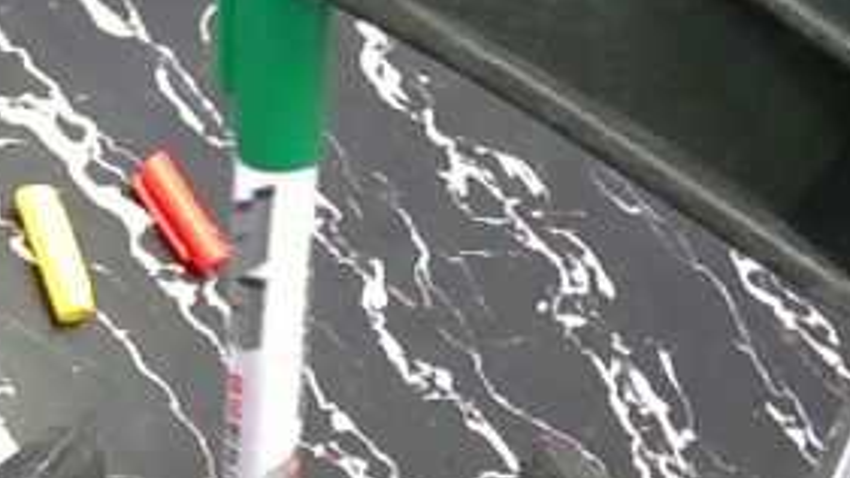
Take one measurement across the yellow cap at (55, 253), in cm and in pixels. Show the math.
Physical span: about 4.5 cm
Edge pixels: (31, 186), (80, 322)
Span in pixels = sqrt((80 - 31)^2 + (322 - 186)^2) = 145 px
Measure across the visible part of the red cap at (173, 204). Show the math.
Physical span: about 4.5 cm
Edge pixels: (143, 158), (217, 273)
Span in pixels = sqrt((217 - 143)^2 + (273 - 158)^2) = 137 px
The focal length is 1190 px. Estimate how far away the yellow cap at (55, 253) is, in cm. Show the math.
Depth = focal length * physical span / span in pixels = 1190 * 4.5 / 145 = 36.9 cm
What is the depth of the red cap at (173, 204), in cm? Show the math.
Depth = focal length * physical span / span in pixels = 1190 * 4.5 / 137 = 39.1 cm
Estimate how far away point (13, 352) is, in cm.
34.4
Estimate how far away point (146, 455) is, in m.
0.354
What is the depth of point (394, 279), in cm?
44.4
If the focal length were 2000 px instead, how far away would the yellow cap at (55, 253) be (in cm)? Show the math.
Depth = focal length * physical span / span in pixels = 2000 * 4.5 / 145 = 62.1 cm
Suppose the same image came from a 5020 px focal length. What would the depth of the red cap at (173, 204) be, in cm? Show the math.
Depth = focal length * physical span / span in pixels = 5020 * 4.5 / 137 = 164.9 cm
